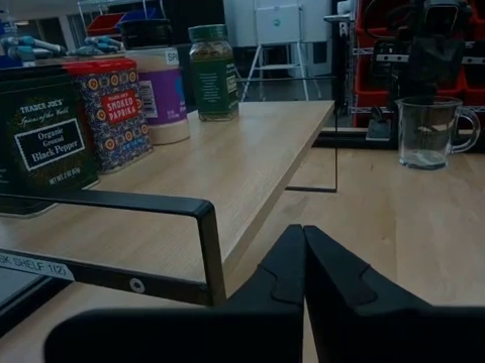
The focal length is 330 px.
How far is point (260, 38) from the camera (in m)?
5.130
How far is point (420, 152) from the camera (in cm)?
59.0
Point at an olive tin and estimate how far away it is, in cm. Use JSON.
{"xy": [22, 136], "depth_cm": 18.5}
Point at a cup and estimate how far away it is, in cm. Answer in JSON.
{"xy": [424, 131], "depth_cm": 56.8}
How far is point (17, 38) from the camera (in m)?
3.383
